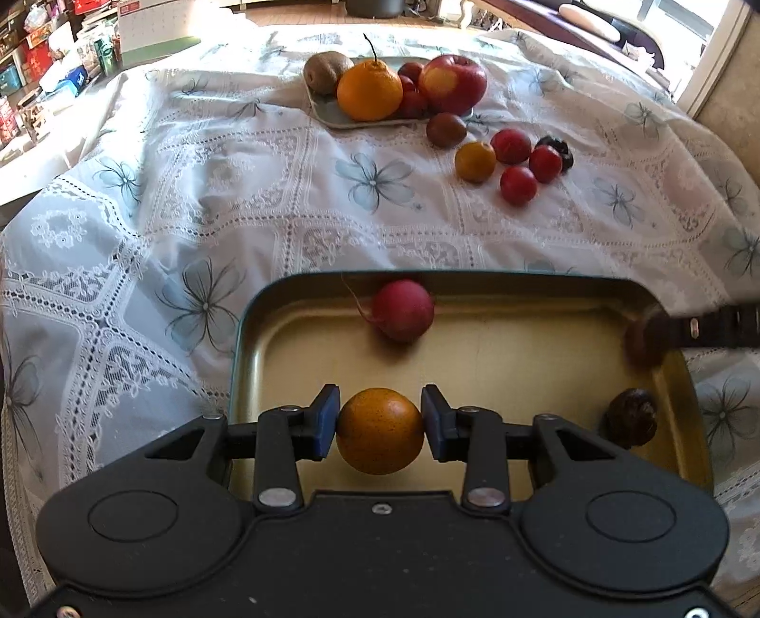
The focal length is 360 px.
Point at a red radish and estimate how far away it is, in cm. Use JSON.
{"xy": [403, 309], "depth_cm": 20.1}
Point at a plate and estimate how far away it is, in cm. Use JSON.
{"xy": [332, 117], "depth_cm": 33.6}
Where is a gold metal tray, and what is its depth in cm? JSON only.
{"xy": [522, 351], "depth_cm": 22.7}
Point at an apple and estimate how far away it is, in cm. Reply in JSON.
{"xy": [453, 84], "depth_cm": 31.5}
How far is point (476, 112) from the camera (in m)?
0.378
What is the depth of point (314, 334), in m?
0.216
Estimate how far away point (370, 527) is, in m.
0.053
